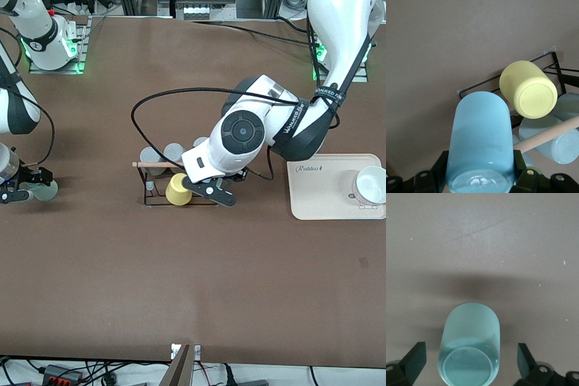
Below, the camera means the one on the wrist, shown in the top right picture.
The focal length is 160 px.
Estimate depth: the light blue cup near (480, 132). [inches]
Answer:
6 in from the camera.
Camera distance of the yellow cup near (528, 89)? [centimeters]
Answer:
The yellow cup near (528, 89) sits about 19 cm away.
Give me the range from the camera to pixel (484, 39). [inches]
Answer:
Pixel (484, 39) sits about 13 in away.
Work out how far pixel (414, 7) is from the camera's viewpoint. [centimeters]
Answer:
Maybe 29 cm.
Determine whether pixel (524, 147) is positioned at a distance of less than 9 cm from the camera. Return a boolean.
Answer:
False
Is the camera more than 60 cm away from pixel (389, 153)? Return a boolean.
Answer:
False
